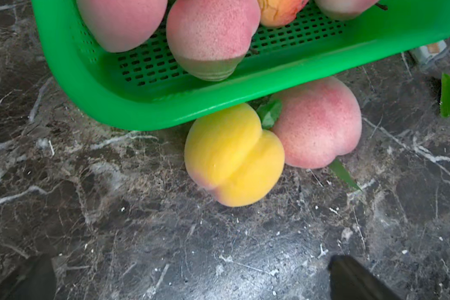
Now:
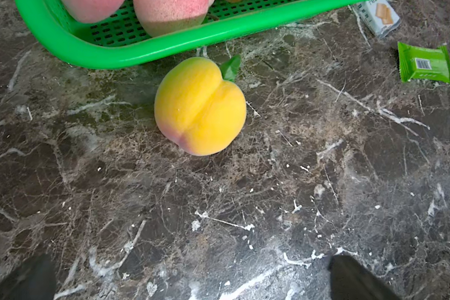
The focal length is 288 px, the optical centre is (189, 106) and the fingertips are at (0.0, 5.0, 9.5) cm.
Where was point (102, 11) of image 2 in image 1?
[132, 43]
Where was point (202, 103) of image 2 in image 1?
[239, 161]
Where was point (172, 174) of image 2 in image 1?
[198, 215]
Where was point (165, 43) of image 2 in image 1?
[202, 102]
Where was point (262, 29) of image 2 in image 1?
[308, 81]
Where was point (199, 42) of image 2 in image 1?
[240, 100]
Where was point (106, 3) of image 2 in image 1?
[138, 36]
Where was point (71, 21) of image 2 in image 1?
[97, 51]
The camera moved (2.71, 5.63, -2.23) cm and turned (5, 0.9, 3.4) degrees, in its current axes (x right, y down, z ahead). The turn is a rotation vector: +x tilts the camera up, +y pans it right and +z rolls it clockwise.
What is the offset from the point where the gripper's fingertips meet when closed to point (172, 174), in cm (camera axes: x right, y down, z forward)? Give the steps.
In image 1: (198, 215)
Lens distortion: small
Corrected for the turn = (198, 215) rotated by (-5, -0.9, -3.4) degrees = (201, 244)
Shift in y = 244 − 174 = 70 px
Pixels from centre = 244 − 106 = 138 px
Depth = (focal length × move down − pixels from centre × move ahead) / shift = (288 × 5.63 − 138 × (-2.23)) / 70 = (1621.44 − (-307.74)) / 70 = 1929.18 / 70 = 27.6 cm
Right of the camera ≈ -1.6 cm
Down from the camera ≈ 6.1 cm
Offset = (right, down, depth) − fingertips = (-1.6, 6.1, 27.6) − (0.0, 5.0, 9.5) = (-1.6, 1.1, 18.1) cm
Would the fingertips close on that exact spot? no
